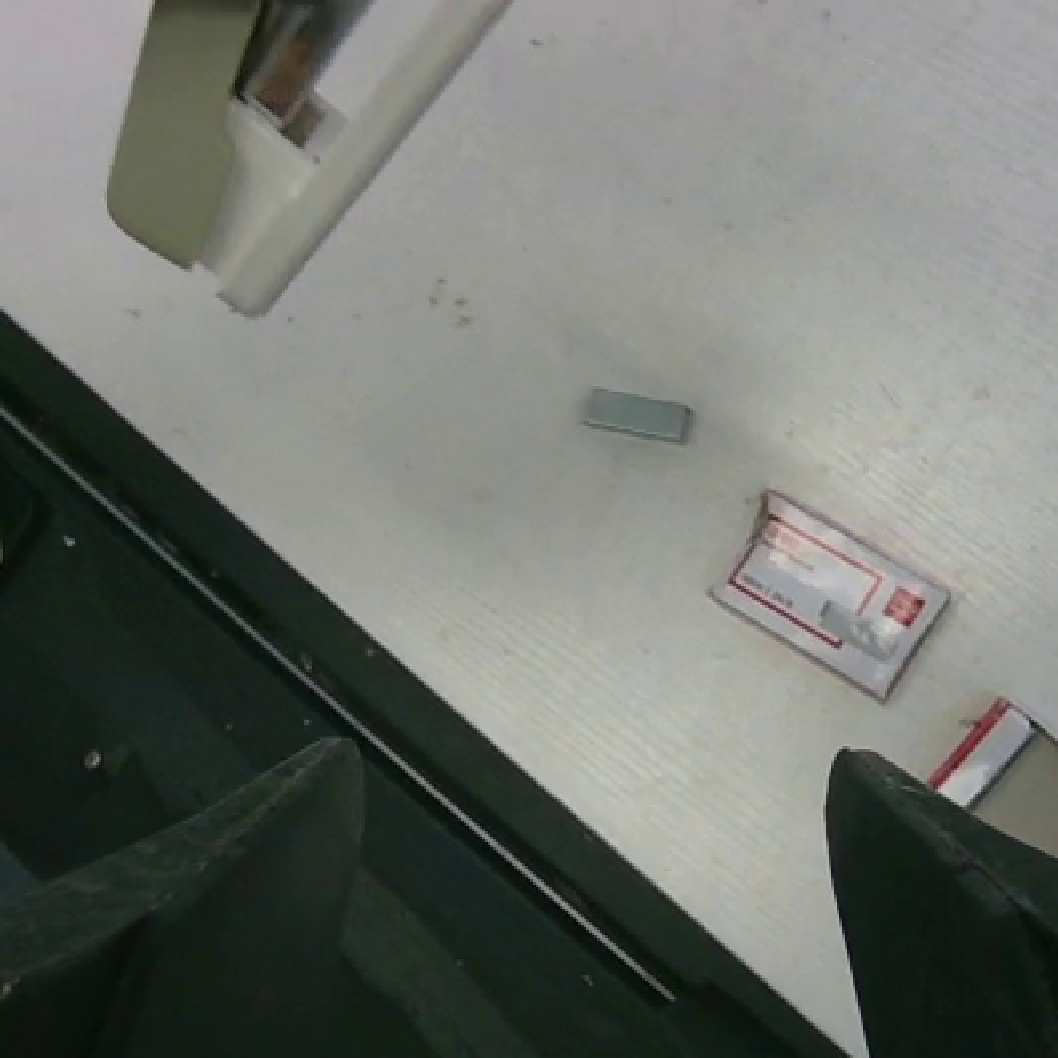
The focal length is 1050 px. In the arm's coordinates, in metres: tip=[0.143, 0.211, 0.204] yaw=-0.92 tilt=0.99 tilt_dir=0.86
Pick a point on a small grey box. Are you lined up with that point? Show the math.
Small grey box: pixel (651, 419)
Spot straight below the gripper: (790, 741)
Offset right in the image ~ -0.046 m
Offset up in the image ~ 0.110 m
Image right, in the arm's axes = (cos(yaw), sin(yaw)) = (cos(-0.92), sin(-0.92)) = (0.606, -0.796)
Image up, in the arm's axes = (-sin(yaw), cos(yaw)) = (0.796, 0.606)
Move = offset right * image right + offset up * image up = -0.046 * (0.606, -0.796) + 0.110 * (0.796, 0.606) = (0.060, 0.103) m
New position = tip + move = (0.143, 0.211) + (0.060, 0.103) = (0.203, 0.314) m
Distance to move = sqrt(0.060**2 + 0.103**2) = 0.119 m
Lined up (within 0.02 m)? 0.119 >= 0.02, so no
